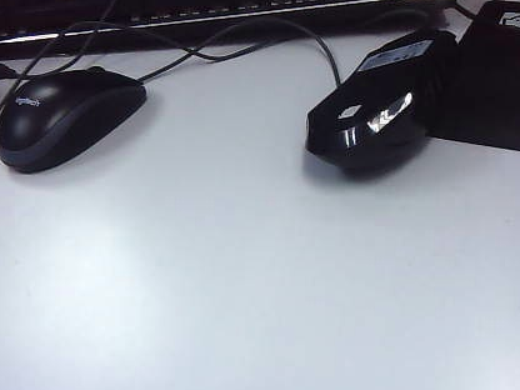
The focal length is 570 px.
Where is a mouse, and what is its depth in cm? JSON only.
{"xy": [56, 115], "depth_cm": 34.7}
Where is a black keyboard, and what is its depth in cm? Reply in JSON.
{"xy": [9, 9], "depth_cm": 47.1}
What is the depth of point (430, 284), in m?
0.258
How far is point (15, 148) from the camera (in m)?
0.344
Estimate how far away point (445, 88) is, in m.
0.319
